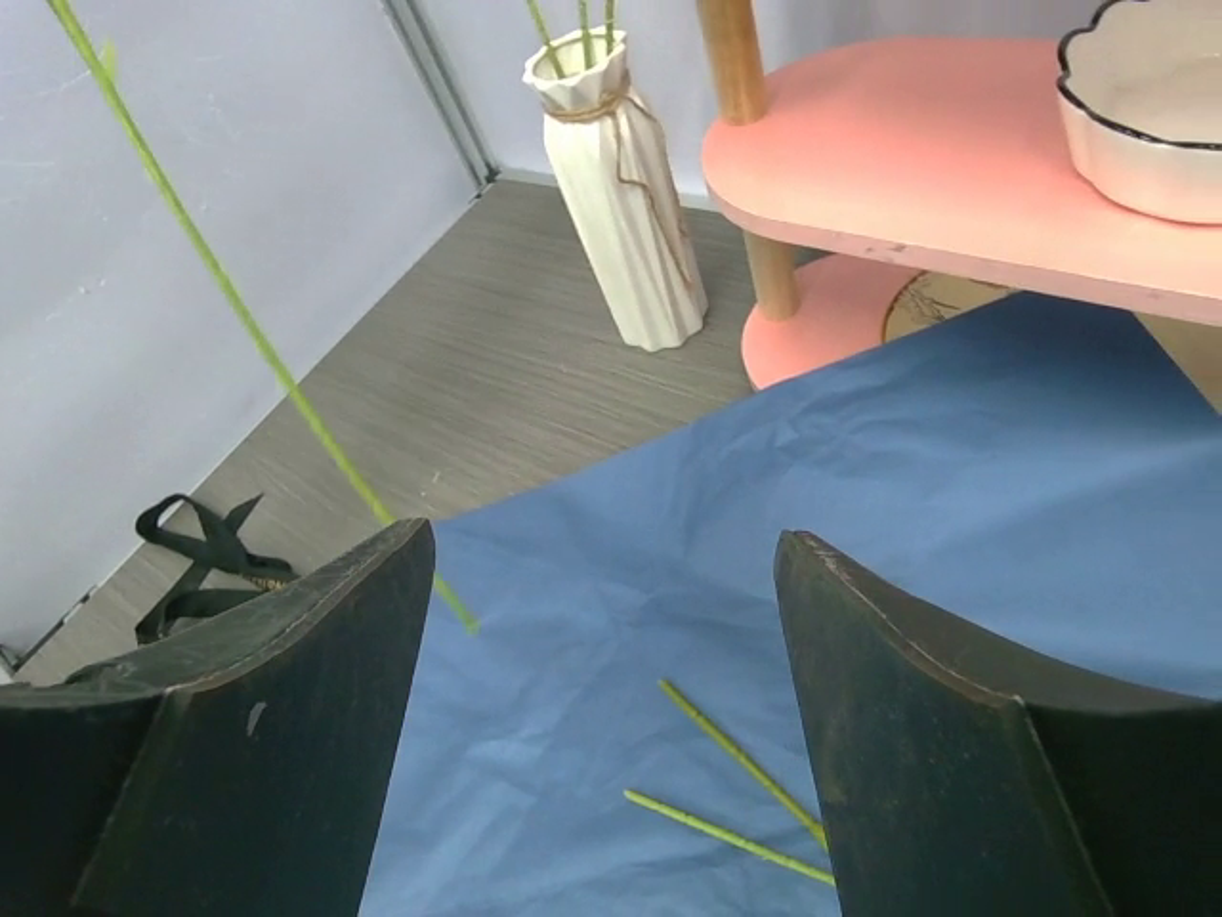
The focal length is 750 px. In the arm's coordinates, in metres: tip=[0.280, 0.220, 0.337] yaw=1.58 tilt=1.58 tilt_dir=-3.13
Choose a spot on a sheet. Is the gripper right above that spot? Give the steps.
Sheet: pixel (1016, 459)
Where the gripper would land: (793, 876)
Offset right in the picture: about 0.162 m
Offset up in the picture: about 0.192 m
Picture right, in the arm's axes = (cos(yaw), sin(yaw)) = (cos(1.58), sin(1.58)) = (-0.009, 1.000)
Picture up, in the arm's axes = (-sin(yaw), cos(yaw)) = (-1.000, -0.009)
Move = offset right * picture right + offset up * picture up = 0.162 * (-0.009, 1.000) + 0.192 * (-1.000, -0.009) = (-0.193, 0.160) m
New position = tip + move = (0.280, 0.220) + (-0.193, 0.160) = (0.087, 0.380) m
Distance to move = sqrt((-0.193)^2 + 0.160^2) = 0.251 m
Lined up (within 0.02 m)? 0.251 >= 0.02, so no
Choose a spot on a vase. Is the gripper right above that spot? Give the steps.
Vase: pixel (604, 138)
Where the gripper would land: (793, 876)
Offset right in the picture: about -0.038 m
Offset up in the picture: about 0.390 m
Picture right, in the arm's axes = (cos(yaw), sin(yaw)) = (cos(1.58), sin(1.58)) = (-0.009, 1.000)
Picture up, in the arm's axes = (-sin(yaw), cos(yaw)) = (-1.000, -0.009)
Move = offset right * picture right + offset up * picture up = -0.038 * (-0.009, 1.000) + 0.390 * (-1.000, -0.009) = (-0.390, -0.042) m
New position = tip + move = (0.280, 0.220) + (-0.390, -0.042) = (-0.110, 0.178) m
Distance to move = sqrt((-0.390)^2 + (-0.042)^2) = 0.392 m
Lined up (within 0.02 m)? 0.392 >= 0.02, so no
